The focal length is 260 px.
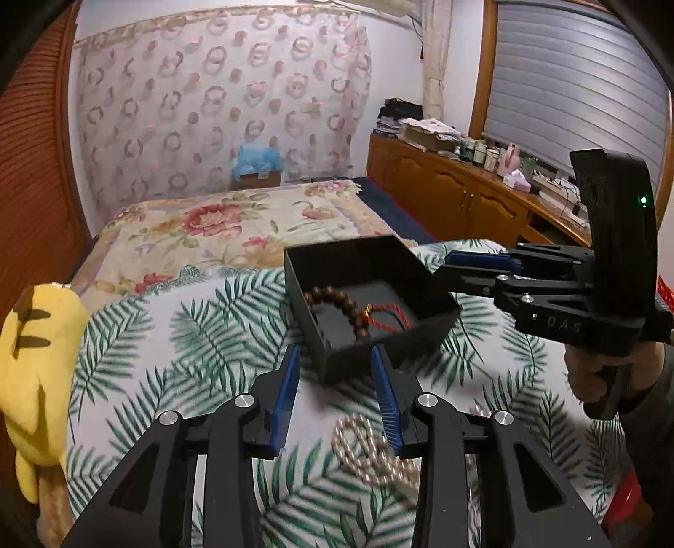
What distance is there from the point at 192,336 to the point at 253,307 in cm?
7.2

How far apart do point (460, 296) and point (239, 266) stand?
62.8cm

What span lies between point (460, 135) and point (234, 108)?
162.1cm

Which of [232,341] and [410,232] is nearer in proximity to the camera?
[232,341]

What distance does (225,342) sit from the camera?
225mm

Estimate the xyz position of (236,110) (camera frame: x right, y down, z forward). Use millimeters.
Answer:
(-734, -1286, 1456)

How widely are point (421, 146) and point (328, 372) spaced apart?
183.7cm

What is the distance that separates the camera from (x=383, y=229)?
104.0 cm

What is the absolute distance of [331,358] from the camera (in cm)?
17.2

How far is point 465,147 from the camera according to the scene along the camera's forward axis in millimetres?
1500

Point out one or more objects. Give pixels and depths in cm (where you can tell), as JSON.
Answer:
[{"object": "red cord bracelet", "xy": [390, 318]}, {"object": "brown wooden bead bracelet", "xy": [337, 302]}, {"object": "yellow plush toy", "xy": [32, 371]}, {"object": "pearl necklace", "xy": [371, 453]}, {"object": "black open box", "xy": [379, 257], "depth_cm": 29.7}]

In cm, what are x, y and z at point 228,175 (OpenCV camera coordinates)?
(-83.8, -86.1, 173.7)

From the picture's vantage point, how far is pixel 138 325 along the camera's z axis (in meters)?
0.220

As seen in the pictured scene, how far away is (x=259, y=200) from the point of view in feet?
3.746

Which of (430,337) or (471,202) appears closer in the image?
(430,337)

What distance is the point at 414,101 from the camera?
1.817 m

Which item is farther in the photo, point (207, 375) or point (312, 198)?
point (312, 198)

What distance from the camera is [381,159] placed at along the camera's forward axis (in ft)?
6.485
